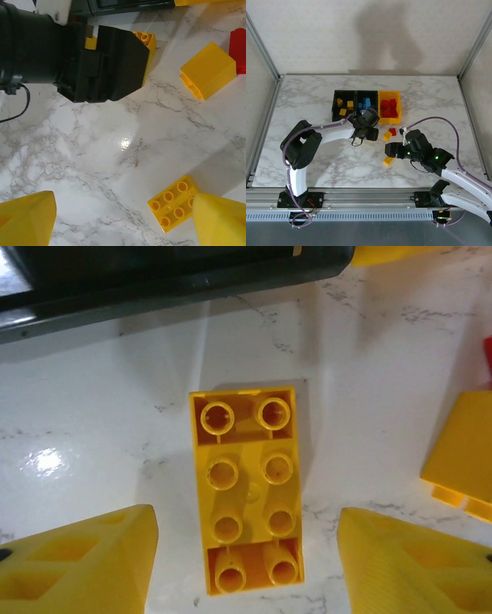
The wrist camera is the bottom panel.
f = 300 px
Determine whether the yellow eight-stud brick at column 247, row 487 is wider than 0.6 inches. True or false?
true
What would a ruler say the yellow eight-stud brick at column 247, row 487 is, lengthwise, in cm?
around 6.2 centimeters
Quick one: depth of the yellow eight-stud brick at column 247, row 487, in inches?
around 3.5 inches
